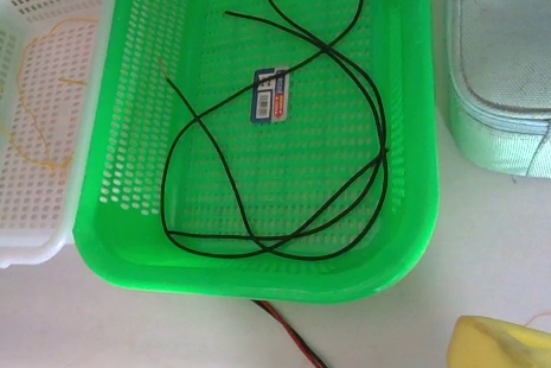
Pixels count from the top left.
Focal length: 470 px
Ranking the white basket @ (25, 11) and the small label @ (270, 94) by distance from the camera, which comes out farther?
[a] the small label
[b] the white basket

b

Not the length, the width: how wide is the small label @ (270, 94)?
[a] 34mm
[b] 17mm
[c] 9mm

a

